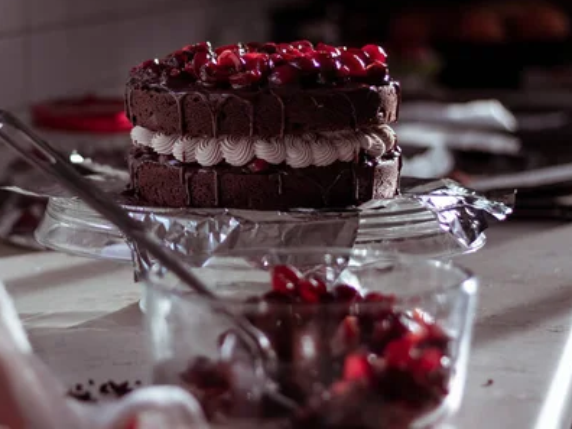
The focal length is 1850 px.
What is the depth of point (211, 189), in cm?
136.8
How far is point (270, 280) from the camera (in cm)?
116.1
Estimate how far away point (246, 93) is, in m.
1.344
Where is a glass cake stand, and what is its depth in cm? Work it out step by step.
Position in the image: (256, 230)
Endpoints: (39, 226), (481, 234)
Span in pixels = √((481 - 39)² + (234 - 226)²) = 442 px
True span ≈ 31.9 cm
Depth = focal length · true span / span in pixels = 1850 · 31.9 / 442 = 133.5 cm
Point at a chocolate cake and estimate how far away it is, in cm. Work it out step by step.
Position in the image: (265, 126)
Endpoints: (132, 129), (395, 120)
Span in pixels = √((395 - 132)² + (129 - 120)²) = 263 px
True span ≈ 19.3 cm
Depth = focal length · true span / span in pixels = 1850 · 19.3 / 263 = 135.8 cm
